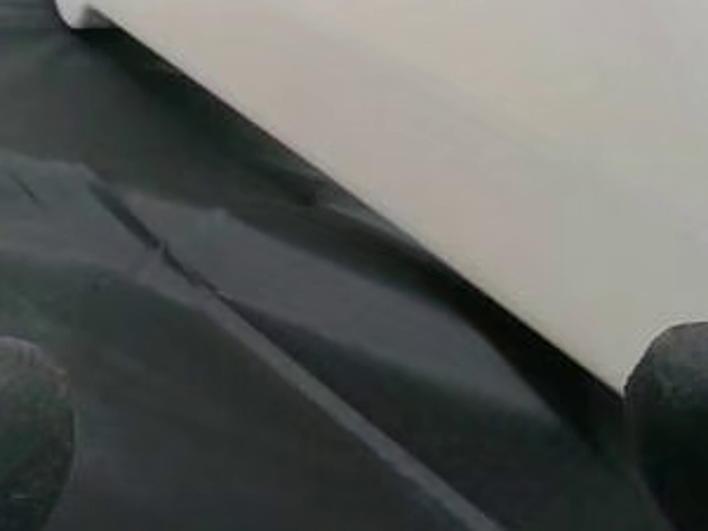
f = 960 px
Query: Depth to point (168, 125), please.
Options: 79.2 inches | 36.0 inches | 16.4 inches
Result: 16.4 inches
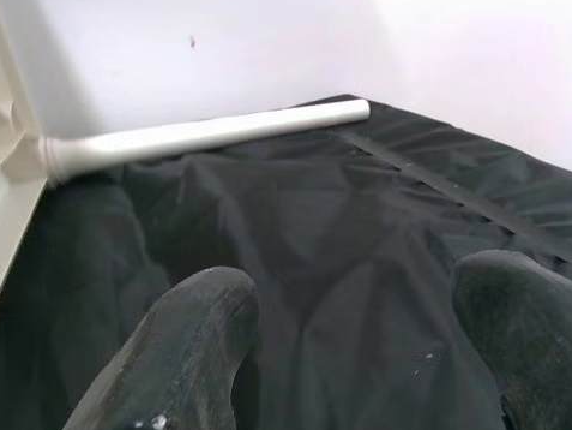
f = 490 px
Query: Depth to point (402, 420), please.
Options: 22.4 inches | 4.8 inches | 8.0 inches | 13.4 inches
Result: 8.0 inches
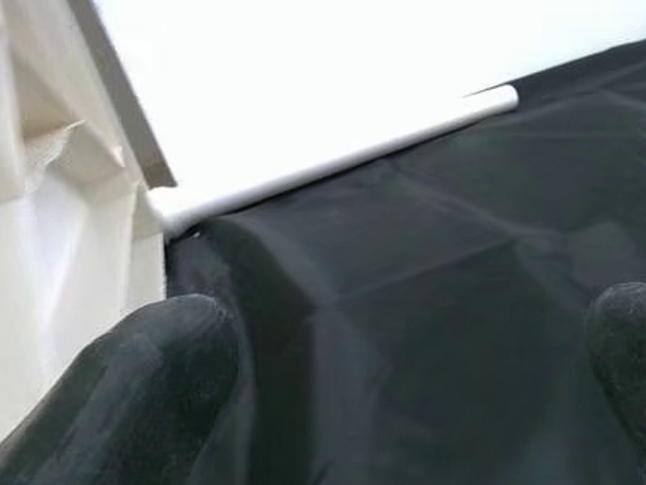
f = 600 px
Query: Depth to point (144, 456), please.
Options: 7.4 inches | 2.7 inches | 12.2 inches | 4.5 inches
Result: 2.7 inches
